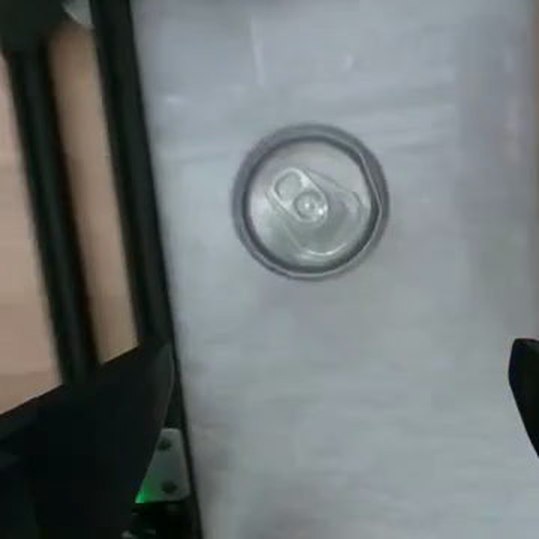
1. What's the actual width across the round silver can, in millimetres? Tell me briefly.
About 95 mm.
